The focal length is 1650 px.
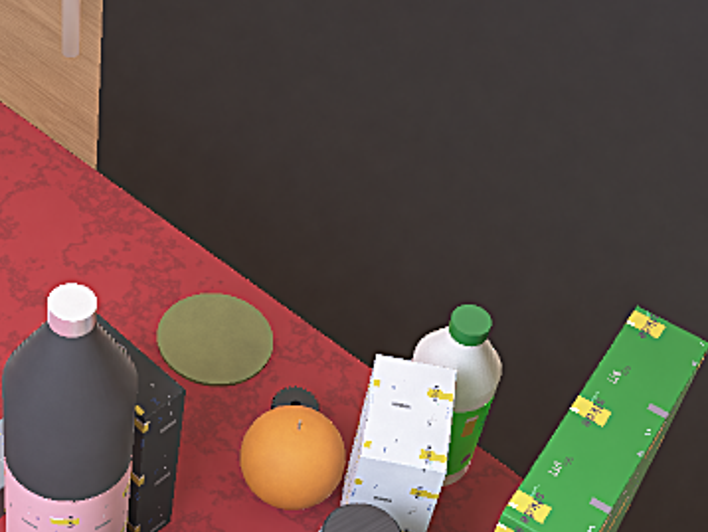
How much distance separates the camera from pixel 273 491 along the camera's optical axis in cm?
126.0

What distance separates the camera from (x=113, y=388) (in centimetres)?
104.7

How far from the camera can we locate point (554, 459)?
102.3 centimetres

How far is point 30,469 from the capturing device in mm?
1079

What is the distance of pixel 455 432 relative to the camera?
1284 mm

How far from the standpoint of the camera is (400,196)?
1778mm

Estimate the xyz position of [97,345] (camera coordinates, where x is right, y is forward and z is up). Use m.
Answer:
(-0.161, 1.031, -0.049)

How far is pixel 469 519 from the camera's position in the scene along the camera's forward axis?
1.325m

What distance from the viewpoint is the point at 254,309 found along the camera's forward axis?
1431mm

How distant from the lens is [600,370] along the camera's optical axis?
3.530 ft
